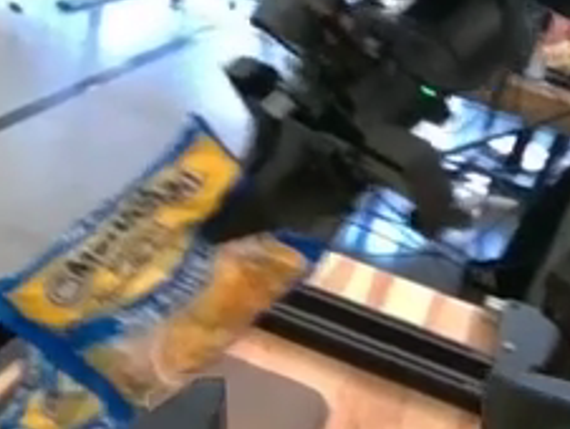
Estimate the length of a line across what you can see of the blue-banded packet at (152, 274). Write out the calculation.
True span ≈ 10.1 cm
Edge pixels: (99, 210), (219, 356)
Span in pixels = √((219 − 99)² + (356 − 210)²) = 189 px
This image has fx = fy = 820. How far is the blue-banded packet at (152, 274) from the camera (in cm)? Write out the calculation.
Depth = focal length × true span ÷ span in pixels = 820 × 10.1 ÷ 189 = 43.8 cm
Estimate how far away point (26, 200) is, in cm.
248.9
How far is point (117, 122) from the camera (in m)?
3.174
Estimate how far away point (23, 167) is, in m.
2.662
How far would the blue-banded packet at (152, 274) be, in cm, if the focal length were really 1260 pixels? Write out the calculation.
Depth = focal length × true span ÷ span in pixels = 1260 × 10.1 ÷ 189 = 67.3 cm
